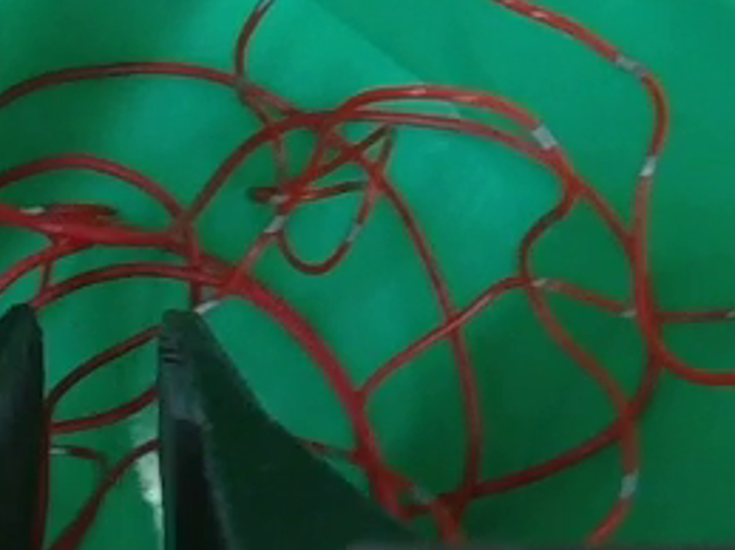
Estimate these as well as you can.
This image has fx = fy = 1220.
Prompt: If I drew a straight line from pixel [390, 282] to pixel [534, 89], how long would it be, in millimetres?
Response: Around 40 mm, point to point.

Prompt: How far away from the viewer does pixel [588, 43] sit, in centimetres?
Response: 14.7 cm from the camera.

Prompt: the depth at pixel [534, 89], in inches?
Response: I'd say 6.6 in.

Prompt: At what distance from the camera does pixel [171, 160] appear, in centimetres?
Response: Estimated at 18.0 cm.

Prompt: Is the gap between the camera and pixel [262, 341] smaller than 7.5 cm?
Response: No

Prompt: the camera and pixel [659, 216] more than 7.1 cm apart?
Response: Yes

